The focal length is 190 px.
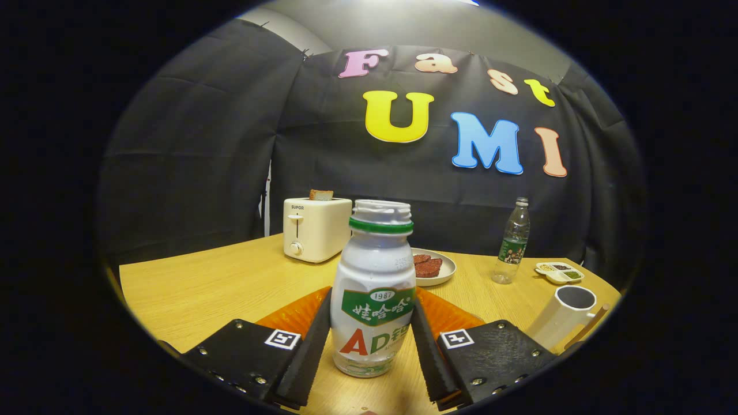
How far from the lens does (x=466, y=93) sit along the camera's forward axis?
1.838ft

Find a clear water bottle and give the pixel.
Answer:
(512,242)

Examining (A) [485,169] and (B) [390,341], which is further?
(A) [485,169]

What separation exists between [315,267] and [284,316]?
1.055 feet

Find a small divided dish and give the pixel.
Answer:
[559,273]

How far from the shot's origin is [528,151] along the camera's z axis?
0.531 metres

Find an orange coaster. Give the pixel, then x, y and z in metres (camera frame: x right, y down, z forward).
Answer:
(294, 316), at (-0.047, 0.067, 0.087)

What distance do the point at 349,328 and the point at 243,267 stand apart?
35.4 centimetres

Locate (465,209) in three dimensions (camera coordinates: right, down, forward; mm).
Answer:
(324, -22, 625)

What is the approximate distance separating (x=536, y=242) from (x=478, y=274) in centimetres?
43.7

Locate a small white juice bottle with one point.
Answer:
[373, 287]

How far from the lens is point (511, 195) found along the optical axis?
57.7 cm

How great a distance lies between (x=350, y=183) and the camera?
707 millimetres

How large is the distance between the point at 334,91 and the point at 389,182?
570 mm

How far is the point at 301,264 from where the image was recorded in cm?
39.5

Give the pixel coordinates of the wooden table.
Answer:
(196, 287)

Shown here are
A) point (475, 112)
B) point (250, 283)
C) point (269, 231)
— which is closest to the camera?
point (250, 283)

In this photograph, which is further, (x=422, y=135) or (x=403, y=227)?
(x=422, y=135)

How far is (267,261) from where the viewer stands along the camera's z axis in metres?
0.382

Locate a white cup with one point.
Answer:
(568, 314)

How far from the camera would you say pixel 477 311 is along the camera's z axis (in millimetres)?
241

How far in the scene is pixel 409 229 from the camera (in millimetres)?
103

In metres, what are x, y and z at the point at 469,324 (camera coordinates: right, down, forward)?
(0.051, 0.067, 0.076)
